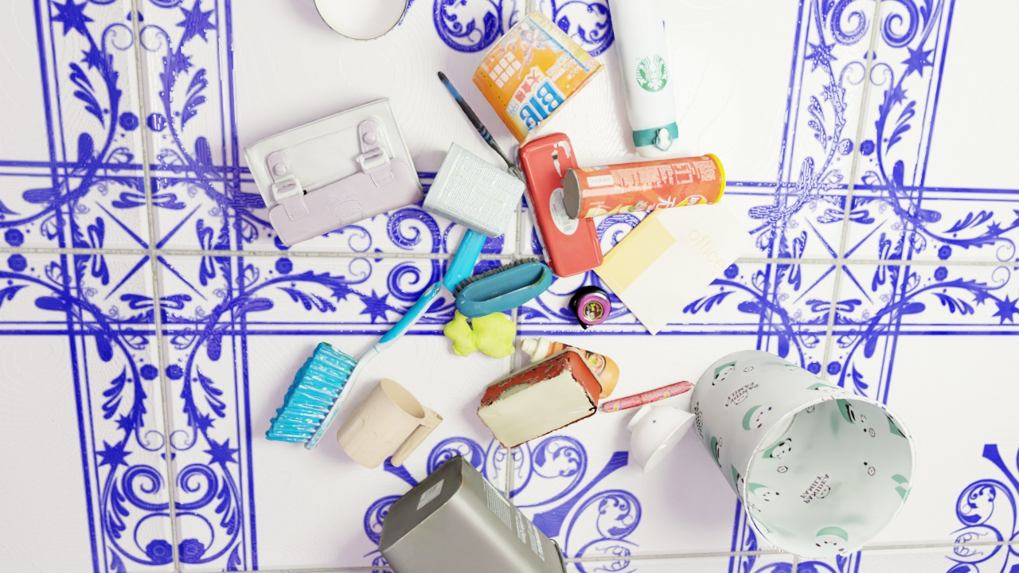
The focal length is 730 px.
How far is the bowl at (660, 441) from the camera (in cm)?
110.5
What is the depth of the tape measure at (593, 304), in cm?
106.7
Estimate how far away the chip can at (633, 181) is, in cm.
98.9
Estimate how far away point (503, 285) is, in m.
0.993
